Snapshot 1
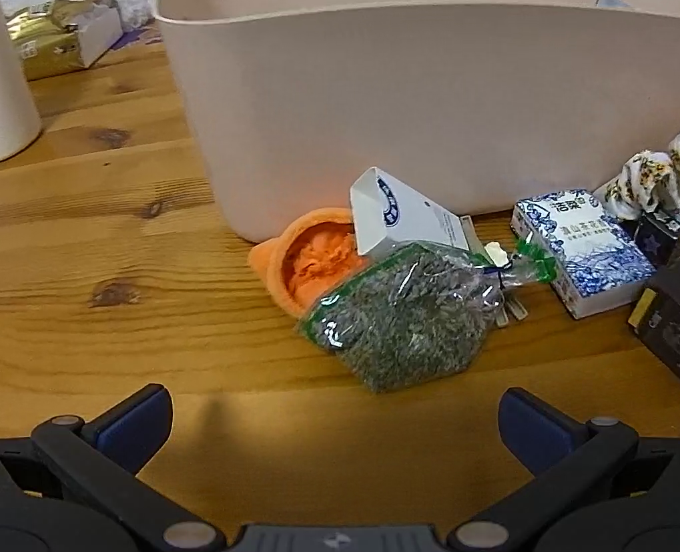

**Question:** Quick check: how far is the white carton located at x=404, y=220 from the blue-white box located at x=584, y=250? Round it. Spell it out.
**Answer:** nine centimetres

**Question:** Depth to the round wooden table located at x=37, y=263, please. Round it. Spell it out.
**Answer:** twenty-four centimetres

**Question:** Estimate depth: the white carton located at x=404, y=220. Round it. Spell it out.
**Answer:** nineteen centimetres

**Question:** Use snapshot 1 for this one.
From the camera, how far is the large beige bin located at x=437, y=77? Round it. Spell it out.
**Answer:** seventeen centimetres

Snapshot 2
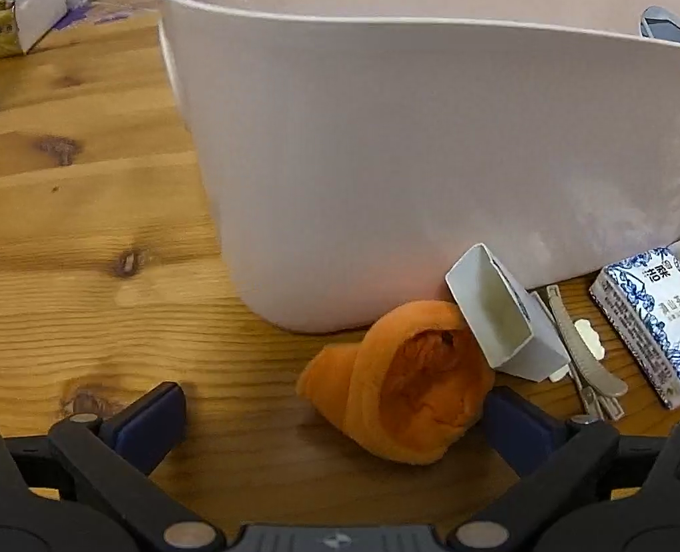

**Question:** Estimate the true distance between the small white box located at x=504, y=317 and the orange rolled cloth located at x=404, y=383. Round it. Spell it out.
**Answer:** four centimetres

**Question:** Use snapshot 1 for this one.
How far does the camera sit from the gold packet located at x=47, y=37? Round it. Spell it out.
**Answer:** forty-one centimetres

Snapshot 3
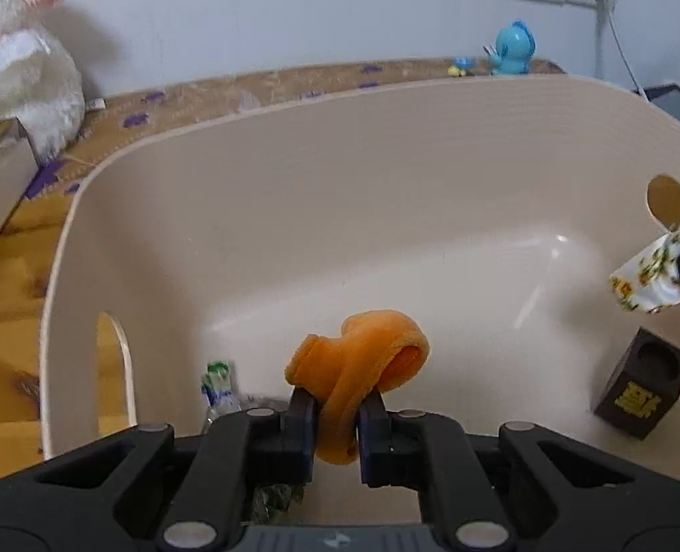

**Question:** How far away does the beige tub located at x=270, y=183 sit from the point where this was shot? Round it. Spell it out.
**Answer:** twenty-four centimetres

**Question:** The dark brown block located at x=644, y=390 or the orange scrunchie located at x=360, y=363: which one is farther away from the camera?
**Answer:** the dark brown block

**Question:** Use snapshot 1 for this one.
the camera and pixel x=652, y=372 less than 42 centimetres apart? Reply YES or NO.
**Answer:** YES

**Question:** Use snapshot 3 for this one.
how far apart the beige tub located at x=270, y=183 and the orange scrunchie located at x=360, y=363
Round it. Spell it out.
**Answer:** thirteen centimetres

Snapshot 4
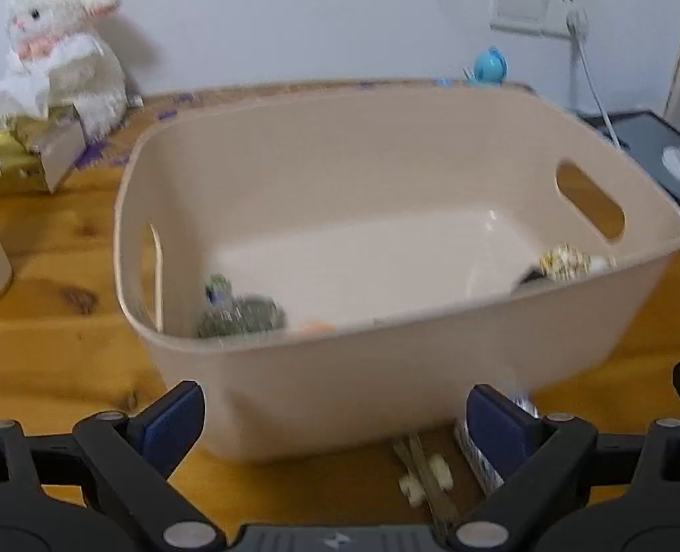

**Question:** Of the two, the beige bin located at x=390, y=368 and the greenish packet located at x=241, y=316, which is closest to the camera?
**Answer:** the beige bin

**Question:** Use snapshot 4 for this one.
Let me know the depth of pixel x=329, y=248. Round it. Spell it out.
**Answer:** thirty-eight centimetres

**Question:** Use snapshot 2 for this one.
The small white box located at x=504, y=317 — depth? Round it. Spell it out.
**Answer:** twelve centimetres

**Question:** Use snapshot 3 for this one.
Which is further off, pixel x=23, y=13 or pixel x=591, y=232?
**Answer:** pixel x=23, y=13

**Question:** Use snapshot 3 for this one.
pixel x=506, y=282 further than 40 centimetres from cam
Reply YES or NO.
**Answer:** NO

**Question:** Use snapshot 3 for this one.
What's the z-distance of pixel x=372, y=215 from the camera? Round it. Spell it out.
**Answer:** twenty-seven centimetres

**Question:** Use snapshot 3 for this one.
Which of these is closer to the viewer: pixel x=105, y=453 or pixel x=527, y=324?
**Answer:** pixel x=105, y=453

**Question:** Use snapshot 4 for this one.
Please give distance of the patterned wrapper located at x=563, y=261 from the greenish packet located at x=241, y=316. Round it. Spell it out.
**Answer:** twenty-three centimetres

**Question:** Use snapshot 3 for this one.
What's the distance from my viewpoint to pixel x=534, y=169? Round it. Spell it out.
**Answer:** twenty-nine centimetres

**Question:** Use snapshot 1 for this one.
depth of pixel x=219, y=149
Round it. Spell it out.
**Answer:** nineteen centimetres

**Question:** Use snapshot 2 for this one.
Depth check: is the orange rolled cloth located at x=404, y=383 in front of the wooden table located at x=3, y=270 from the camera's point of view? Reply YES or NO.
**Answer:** YES

